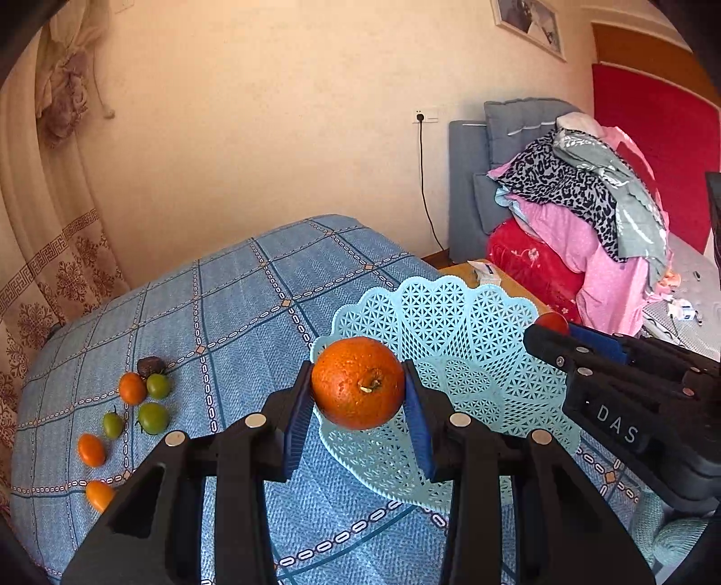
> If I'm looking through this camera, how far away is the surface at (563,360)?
10.6 centimetres
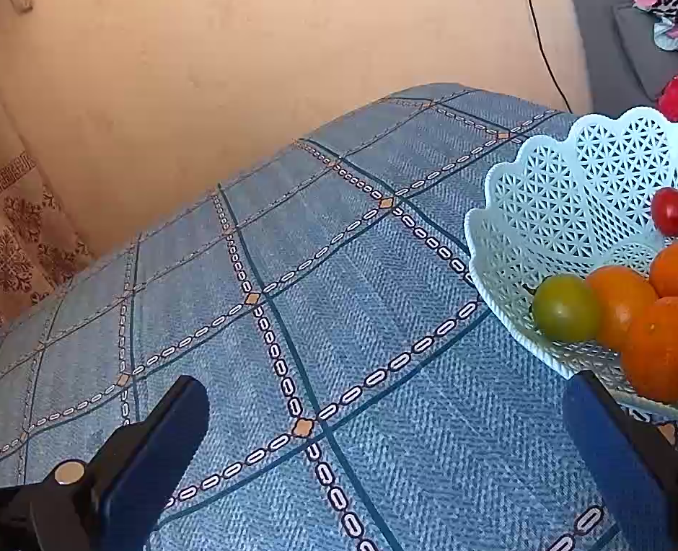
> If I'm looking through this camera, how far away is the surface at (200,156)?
111.4 centimetres
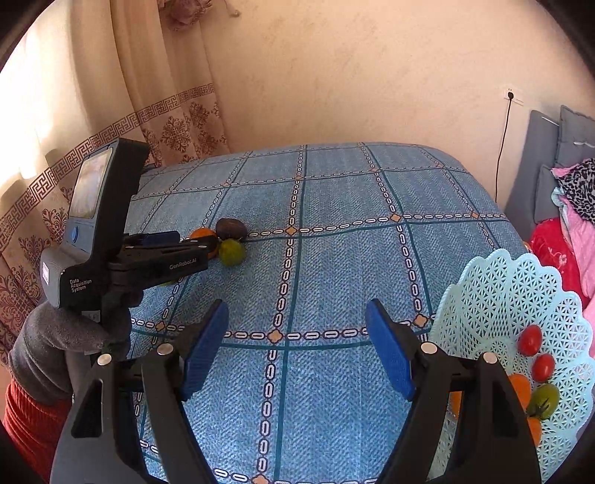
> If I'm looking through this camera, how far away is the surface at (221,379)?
16.0 centimetres
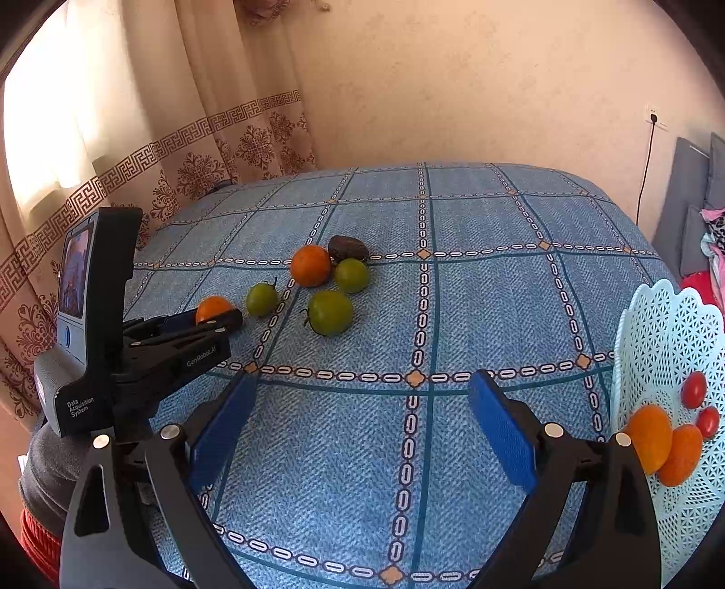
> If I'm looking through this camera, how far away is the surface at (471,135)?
86.4 centimetres
